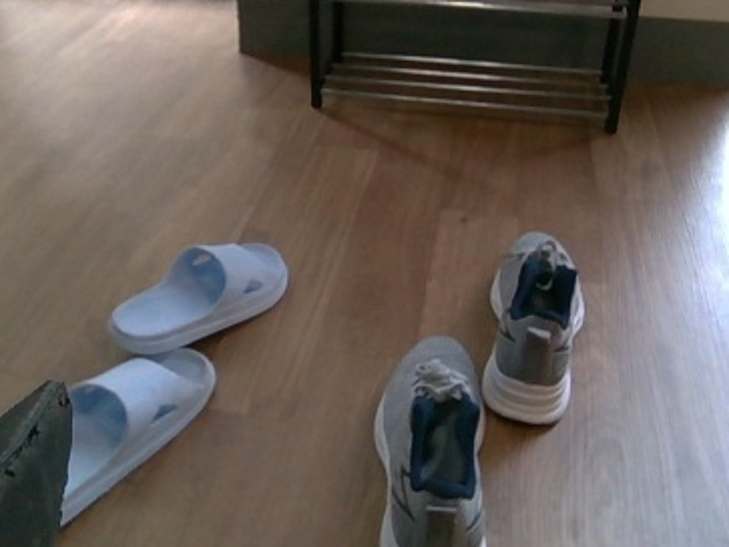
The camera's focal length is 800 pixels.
- Please tell me the depth of point (65,360) as seen from the camera.
A. 321 mm
B. 834 mm
C. 518 mm
- B. 834 mm
- what depth is point (151,83) at
A. 2929 mm
B. 1428 mm
- B. 1428 mm
- I'd like the distance from the camera to point (374,278).
A. 946 mm
B. 219 mm
C. 455 mm
D. 1964 mm
- A. 946 mm
- Determine the distance from point (65,360) to point (374,278).
A. 3568 mm
B. 1653 mm
C. 766 mm
D. 355 mm
- D. 355 mm
- Depth of point (101,543) from the viewer?
A. 1393 mm
B. 666 mm
- B. 666 mm
- How far into the scene is point (199,5), counting from the camera?
A. 1008 mm
B. 1797 mm
C. 566 mm
- B. 1797 mm
- distance from camera to point (111,1)?
A. 1824 mm
B. 1142 mm
- A. 1824 mm
- what is distance between point (151,83) and point (111,1)
A. 534 mm
B. 903 mm
- A. 534 mm
